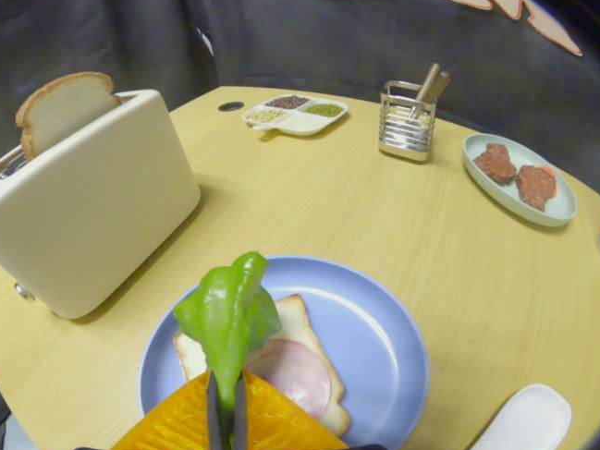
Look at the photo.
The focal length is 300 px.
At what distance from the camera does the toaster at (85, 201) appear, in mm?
197 millimetres
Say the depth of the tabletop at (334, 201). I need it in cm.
35.6 centimetres
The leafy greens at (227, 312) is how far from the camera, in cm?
13.4 centimetres
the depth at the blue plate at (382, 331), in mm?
217 millimetres
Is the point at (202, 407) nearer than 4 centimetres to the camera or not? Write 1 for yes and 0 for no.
0
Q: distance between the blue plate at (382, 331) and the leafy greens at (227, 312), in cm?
13.8 centimetres
